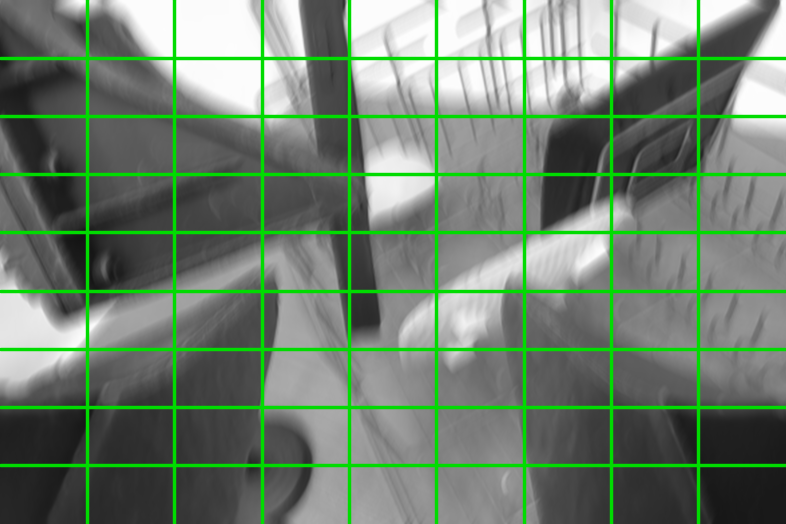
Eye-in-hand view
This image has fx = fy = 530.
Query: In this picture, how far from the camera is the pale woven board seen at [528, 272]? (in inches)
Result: 13.9 inches
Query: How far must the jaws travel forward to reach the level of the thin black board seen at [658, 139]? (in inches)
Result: 9.8 inches
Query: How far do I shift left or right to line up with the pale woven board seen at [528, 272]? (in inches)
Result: right by 3.6 inches
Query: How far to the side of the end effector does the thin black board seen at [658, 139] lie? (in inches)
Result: right by 8.5 inches
